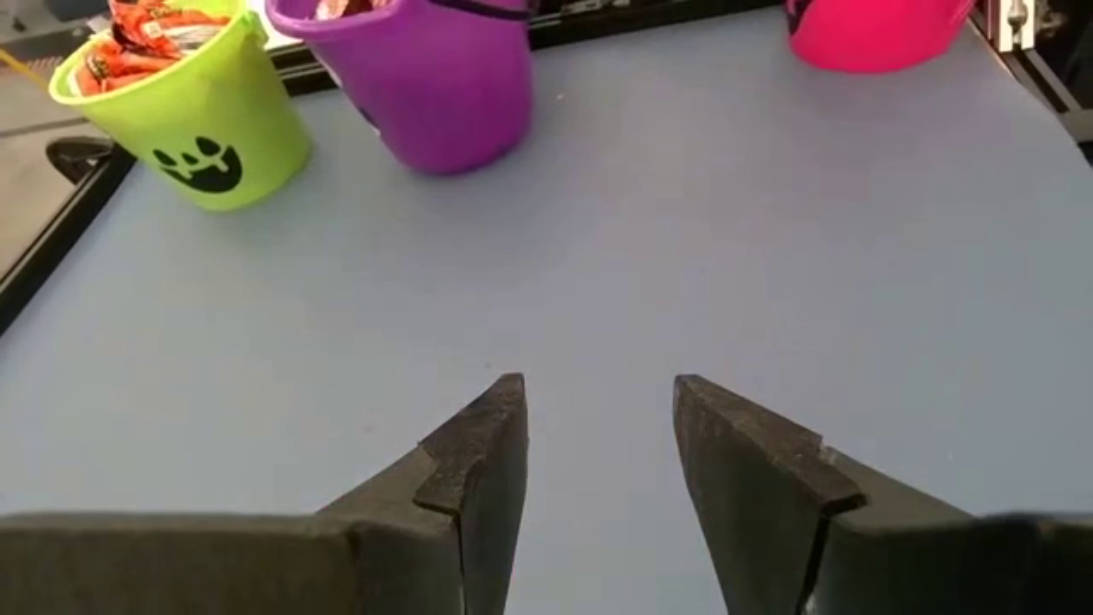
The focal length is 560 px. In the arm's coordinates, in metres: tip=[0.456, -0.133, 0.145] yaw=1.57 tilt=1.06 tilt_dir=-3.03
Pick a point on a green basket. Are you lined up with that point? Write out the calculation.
Green basket: at (185, 105)
Spot straight below the gripper: (648, 594)
Offset right in the picture ~ -0.270 m
Offset up in the picture ~ 0.289 m
Picture right, in the arm's axes = (cos(yaw), sin(yaw)) = (cos(1.57), sin(1.57)) = (0.001, 1.000)
Picture up, in the arm's axes = (-sin(yaw), cos(yaw)) = (-1.000, 0.001)
Move = offset right * picture right + offset up * picture up = -0.270 * (0.001, 1.000) + 0.289 * (-1.000, 0.001) = (-0.289, -0.270) m
New position = tip + move = (0.456, -0.133) + (-0.289, -0.270) = (0.167, -0.403) m
Distance to move = sqrt((-0.289)**2 + (-0.270)**2) = 0.396 m
Lined up (within 0.02 m)? 0.396 >= 0.02, so no
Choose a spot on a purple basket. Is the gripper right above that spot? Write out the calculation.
Purple basket: at (434, 77)
Spot straight below the gripper: (648, 594)
Offset right in the picture ~ -0.090 m
Offset up in the picture ~ 0.262 m
Picture right, in the arm's axes = (cos(yaw), sin(yaw)) = (cos(1.57), sin(1.57)) = (0.001, 1.000)
Picture up, in the arm's axes = (-sin(yaw), cos(yaw)) = (-1.000, 0.001)
Move = offset right * picture right + offset up * picture up = -0.090 * (0.001, 1.000) + 0.262 * (-1.000, 0.001) = (-0.262, -0.090) m
New position = tip + move = (0.456, -0.133) + (-0.262, -0.090) = (0.194, -0.223) m
Distance to move = sqrt((-0.262)**2 + (-0.090)**2) = 0.277 m
Lined up (within 0.02 m)? 0.277 >= 0.02, so no
